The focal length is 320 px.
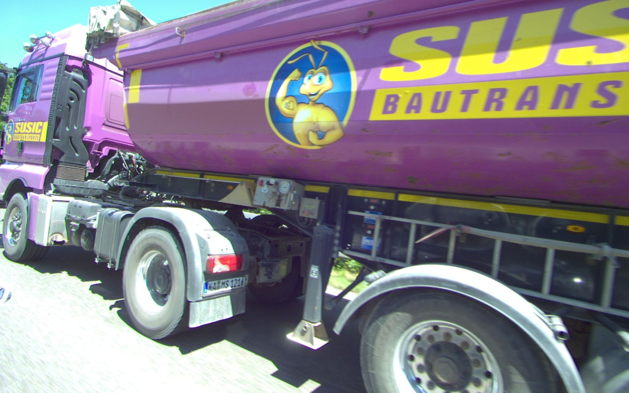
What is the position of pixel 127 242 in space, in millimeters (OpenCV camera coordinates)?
(-2293, 440, 3931)

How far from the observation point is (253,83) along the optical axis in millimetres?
2715

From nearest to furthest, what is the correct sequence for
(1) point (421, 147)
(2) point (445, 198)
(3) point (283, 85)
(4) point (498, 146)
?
(4) point (498, 146), (1) point (421, 147), (2) point (445, 198), (3) point (283, 85)

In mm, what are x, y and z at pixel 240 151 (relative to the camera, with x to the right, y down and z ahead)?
(-716, -489, 3062)

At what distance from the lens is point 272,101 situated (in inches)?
103

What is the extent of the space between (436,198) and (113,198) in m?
4.33

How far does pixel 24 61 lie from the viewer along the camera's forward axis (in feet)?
16.3

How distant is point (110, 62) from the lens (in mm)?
4377

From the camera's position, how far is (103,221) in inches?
159

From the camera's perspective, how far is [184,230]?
2.99m

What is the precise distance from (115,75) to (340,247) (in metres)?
3.88

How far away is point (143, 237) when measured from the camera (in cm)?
350

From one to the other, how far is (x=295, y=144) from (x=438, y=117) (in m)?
1.14

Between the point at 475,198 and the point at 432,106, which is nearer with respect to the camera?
the point at 432,106

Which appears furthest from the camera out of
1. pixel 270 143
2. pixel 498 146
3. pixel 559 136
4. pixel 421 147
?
pixel 270 143

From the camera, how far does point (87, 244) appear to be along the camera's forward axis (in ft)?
13.3

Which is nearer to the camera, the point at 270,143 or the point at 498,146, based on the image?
the point at 498,146

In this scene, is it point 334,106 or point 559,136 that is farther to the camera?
point 334,106

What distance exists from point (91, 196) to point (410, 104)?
4.35m

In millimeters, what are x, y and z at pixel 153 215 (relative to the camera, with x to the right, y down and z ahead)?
(-2054, 129, 4087)

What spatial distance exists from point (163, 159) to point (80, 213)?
1438 millimetres

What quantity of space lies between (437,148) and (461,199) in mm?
430

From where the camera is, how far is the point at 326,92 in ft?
7.75
